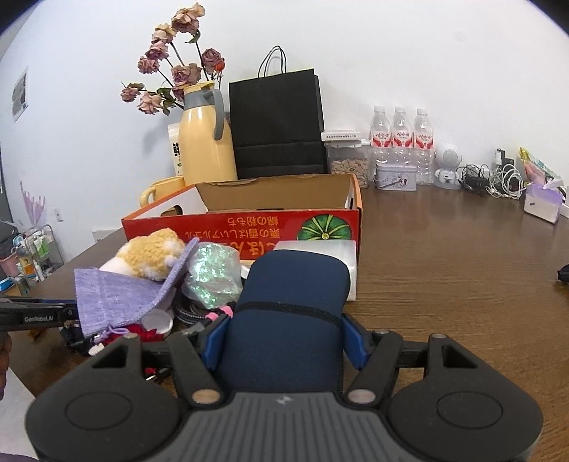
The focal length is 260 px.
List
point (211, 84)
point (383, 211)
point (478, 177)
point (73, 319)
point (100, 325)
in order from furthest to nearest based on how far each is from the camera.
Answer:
point (478, 177) > point (211, 84) > point (383, 211) > point (73, 319) > point (100, 325)

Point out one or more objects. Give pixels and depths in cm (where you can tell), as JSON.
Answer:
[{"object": "navy blue zippered case", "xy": [287, 319], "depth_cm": 12.0}, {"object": "open red cardboard box", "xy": [249, 227], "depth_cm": 29.2}, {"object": "glittery packet", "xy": [214, 273], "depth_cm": 22.5}, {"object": "tissue box", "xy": [542, 201]}, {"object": "pouch", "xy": [116, 294], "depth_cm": 20.1}, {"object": "snack jar", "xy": [346, 159], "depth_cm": 62.8}]

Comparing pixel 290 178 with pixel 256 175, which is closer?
pixel 290 178

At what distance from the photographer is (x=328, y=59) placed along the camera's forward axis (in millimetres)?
609

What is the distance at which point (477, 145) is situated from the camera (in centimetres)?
59.9

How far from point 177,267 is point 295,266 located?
11.8 centimetres

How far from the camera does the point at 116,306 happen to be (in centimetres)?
18.7

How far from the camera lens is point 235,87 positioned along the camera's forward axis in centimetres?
62.4

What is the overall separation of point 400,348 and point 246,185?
471 millimetres

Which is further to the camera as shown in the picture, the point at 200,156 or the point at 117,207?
the point at 117,207

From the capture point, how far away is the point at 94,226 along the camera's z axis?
1141 millimetres

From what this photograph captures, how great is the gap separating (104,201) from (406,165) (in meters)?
1.27

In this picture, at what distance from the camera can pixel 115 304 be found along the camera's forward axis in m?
0.19

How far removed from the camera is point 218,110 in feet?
1.70

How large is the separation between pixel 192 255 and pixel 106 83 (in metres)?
1.17

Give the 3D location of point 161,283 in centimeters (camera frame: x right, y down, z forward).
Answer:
(-13.6, 2.9, 26.8)

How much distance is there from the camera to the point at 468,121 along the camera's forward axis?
57.6cm

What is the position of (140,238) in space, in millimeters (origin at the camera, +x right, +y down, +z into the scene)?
(-169, -21, 275)
